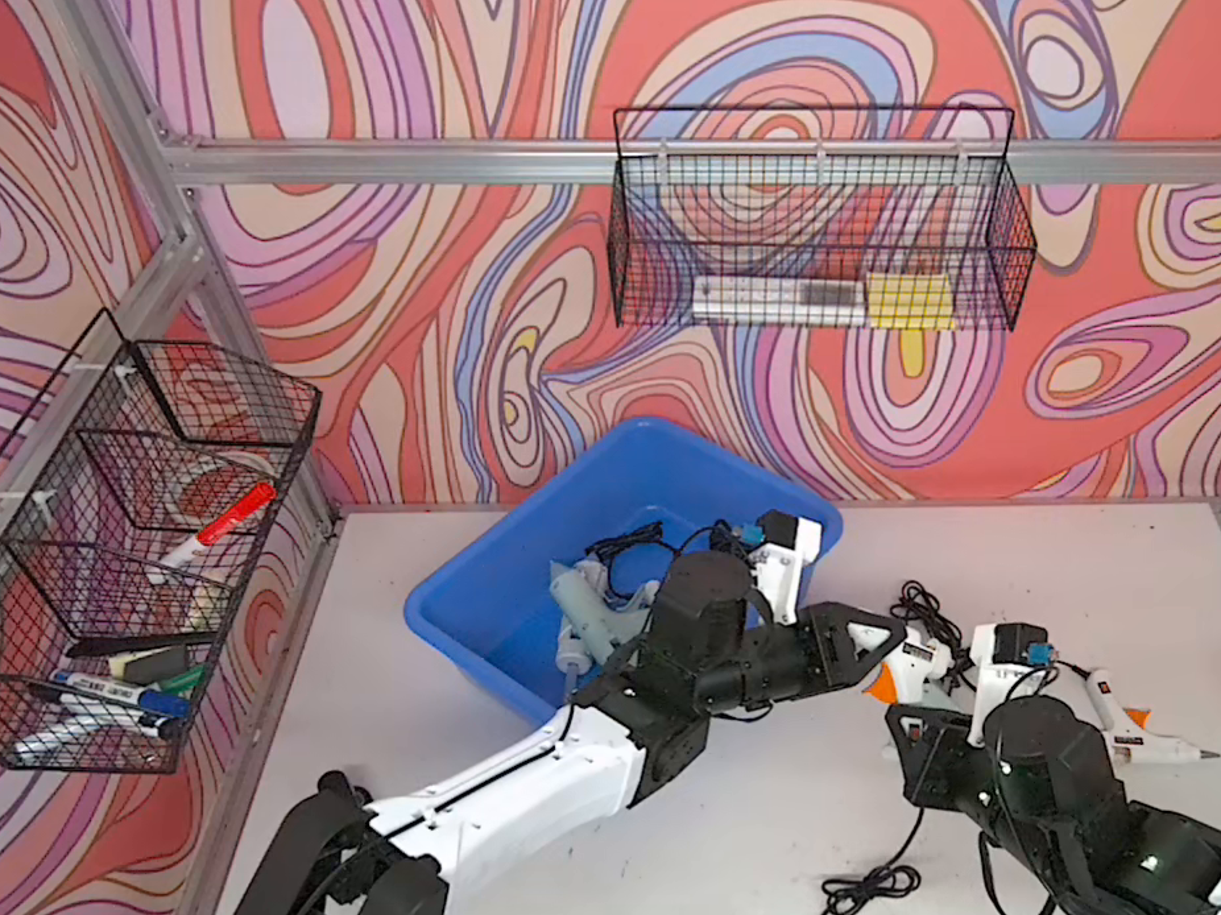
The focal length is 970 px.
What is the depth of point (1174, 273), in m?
1.031
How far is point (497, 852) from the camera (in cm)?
51.3
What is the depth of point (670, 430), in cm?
114.4
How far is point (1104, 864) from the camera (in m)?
0.578
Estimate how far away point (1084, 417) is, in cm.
117.2
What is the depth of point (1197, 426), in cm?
119.3
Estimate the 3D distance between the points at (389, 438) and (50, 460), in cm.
47.4
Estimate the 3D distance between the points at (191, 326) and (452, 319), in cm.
25.8
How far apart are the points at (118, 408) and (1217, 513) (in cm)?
122.1
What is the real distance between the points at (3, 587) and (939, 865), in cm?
79.8
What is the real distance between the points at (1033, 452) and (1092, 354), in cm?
14.8
